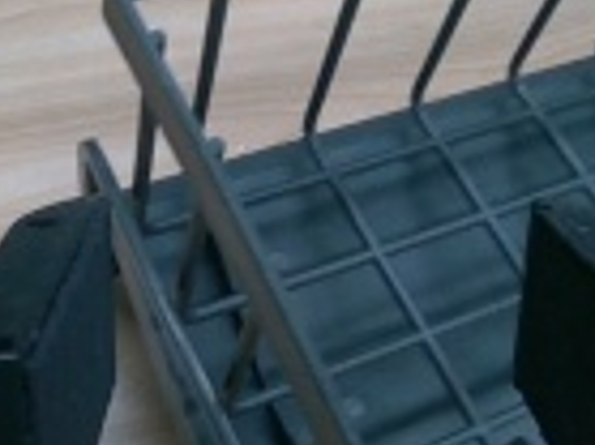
Pixel (x=567, y=6) sits 31.0 cm from the camera.
In the depth comparison of pixel (x=2, y=404) and pixel (x=421, y=32), the closer one is pixel (x=2, y=404).
Of pixel (x=139, y=378) and pixel (x=502, y=49), the one in front from the camera's view is pixel (x=139, y=378).
A string stretched from pixel (x=2, y=404) to pixel (x=353, y=79) would measure 21.1 cm.
Relative to the camera, pixel (x=353, y=79) sits at a depth of 27.3 cm.
